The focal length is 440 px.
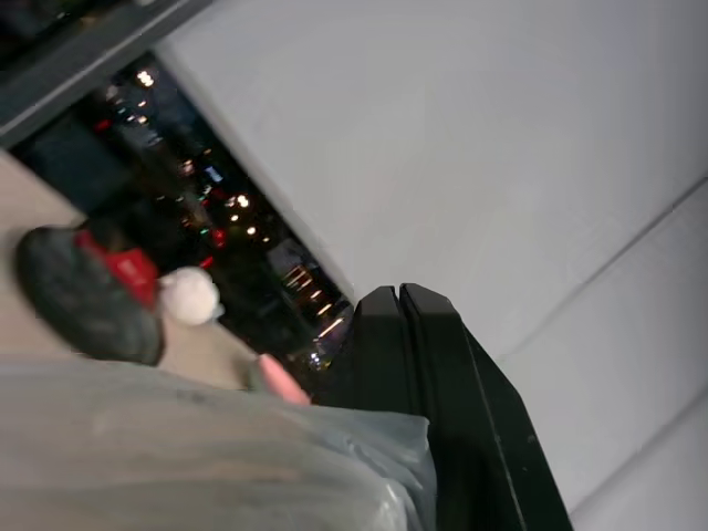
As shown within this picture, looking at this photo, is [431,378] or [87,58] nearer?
[431,378]

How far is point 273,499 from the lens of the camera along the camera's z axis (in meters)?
0.06

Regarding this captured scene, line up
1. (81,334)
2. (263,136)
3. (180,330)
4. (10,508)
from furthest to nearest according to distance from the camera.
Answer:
(263,136) → (180,330) → (81,334) → (10,508)

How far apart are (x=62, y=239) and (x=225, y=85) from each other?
46.7 cm

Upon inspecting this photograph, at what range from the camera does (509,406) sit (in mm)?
65

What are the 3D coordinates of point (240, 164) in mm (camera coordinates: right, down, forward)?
(-234, -208, 875)

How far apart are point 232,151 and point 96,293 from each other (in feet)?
1.60

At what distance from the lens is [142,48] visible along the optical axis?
0.69m

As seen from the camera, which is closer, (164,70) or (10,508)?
(10,508)

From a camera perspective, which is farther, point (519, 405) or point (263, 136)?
point (263, 136)

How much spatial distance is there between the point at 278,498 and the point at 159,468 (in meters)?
0.02

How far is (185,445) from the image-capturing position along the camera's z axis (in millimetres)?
64

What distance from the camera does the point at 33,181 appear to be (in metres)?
0.53

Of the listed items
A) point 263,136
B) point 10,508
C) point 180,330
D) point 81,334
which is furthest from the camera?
point 263,136

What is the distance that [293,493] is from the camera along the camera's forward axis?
0.06m

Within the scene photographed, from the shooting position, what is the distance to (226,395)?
0.257 ft

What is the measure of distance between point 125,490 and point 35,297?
0.38 m

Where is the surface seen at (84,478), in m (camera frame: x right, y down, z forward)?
(-0.038, 0.030, 0.060)

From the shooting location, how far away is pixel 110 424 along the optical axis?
0.06 metres

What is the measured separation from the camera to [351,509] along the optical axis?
0.06 meters

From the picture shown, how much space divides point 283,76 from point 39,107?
1.312 feet

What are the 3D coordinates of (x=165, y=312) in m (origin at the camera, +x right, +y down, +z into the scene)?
(-0.262, 0.061, 0.592)

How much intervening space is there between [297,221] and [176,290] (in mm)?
389
